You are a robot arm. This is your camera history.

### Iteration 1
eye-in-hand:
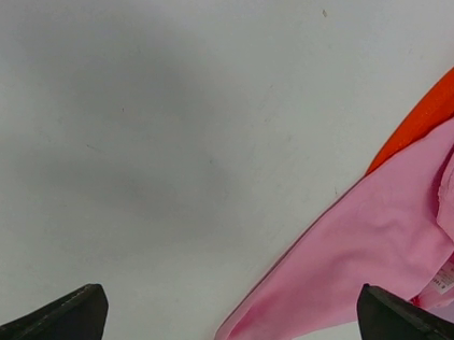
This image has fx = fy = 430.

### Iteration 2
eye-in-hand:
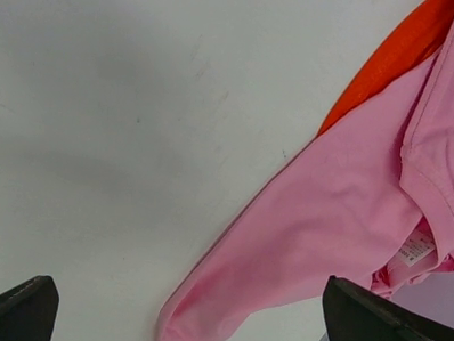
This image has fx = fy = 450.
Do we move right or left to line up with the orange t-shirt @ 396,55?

Easy: right.

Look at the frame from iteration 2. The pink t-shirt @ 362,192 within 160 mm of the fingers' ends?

No

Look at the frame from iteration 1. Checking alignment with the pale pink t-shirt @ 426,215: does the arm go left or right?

Right, no doubt.

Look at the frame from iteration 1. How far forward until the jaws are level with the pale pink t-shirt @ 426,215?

That'd be 156 mm.

